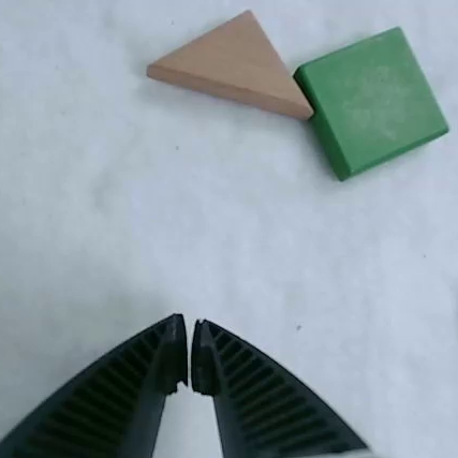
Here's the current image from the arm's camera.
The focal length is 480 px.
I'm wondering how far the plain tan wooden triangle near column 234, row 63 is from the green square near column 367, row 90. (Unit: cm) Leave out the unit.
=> 3.9
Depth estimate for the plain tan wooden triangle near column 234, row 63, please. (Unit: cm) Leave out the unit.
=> 13.5
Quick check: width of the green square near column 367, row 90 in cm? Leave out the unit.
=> 3.5
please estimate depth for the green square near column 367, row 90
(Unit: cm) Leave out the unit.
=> 14.0
